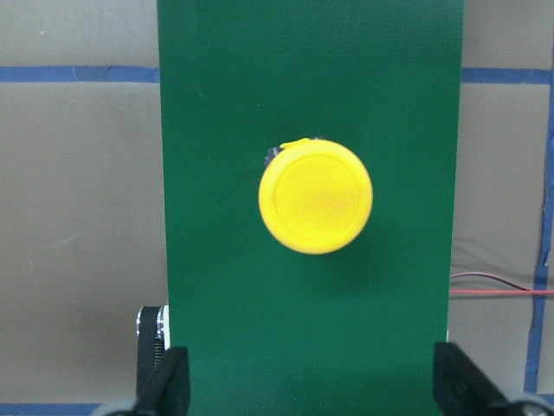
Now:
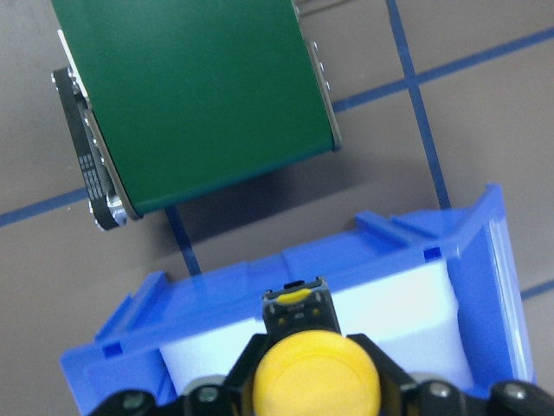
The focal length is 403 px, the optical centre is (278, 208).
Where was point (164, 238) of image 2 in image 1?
out of view
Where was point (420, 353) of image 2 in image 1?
out of view
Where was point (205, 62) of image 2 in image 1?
[320, 398]
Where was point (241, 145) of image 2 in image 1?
out of view
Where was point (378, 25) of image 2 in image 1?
[514, 334]
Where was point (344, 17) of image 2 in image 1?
[479, 315]
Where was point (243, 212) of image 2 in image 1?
out of view
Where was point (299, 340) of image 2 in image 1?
moved
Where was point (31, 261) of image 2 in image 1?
out of view
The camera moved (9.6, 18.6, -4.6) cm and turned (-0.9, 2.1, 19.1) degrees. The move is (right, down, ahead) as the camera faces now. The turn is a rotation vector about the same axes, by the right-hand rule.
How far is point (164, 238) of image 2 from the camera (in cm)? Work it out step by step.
In image 1: out of view, so can't triangulate
Depth ≈ 35.2 cm
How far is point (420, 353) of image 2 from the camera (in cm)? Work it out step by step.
In image 1: out of view, so can't triangulate
Depth ≈ 36.6 cm
